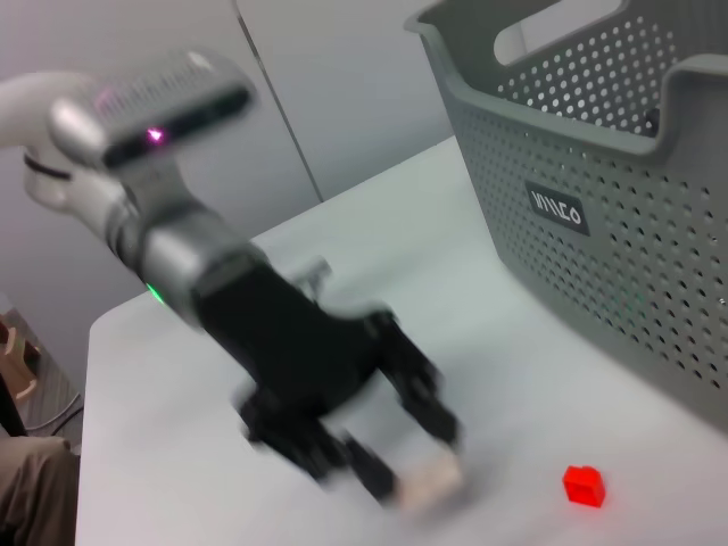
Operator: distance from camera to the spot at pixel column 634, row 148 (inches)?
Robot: 11.2 in
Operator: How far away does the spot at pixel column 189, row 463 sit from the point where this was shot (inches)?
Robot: 19.3 in
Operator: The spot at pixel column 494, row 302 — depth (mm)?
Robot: 514 mm
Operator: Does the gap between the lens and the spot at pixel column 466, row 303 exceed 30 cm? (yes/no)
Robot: Yes
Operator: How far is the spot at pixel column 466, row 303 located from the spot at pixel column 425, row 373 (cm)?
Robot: 16.5 cm
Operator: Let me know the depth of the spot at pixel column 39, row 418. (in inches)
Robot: 88.6 in
